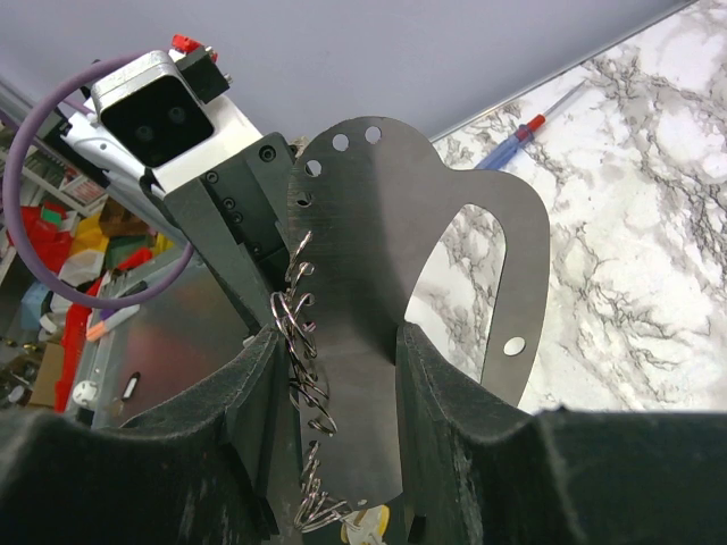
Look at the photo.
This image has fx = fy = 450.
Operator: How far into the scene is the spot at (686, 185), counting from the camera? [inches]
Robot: around 17.2 inches
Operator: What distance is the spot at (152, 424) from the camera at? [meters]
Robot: around 0.069 meters
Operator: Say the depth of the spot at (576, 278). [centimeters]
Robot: around 44.2 centimeters
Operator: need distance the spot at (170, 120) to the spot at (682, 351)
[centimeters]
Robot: around 41.0 centimeters
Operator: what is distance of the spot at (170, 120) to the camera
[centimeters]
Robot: around 21.3 centimeters
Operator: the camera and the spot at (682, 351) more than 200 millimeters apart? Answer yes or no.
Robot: yes
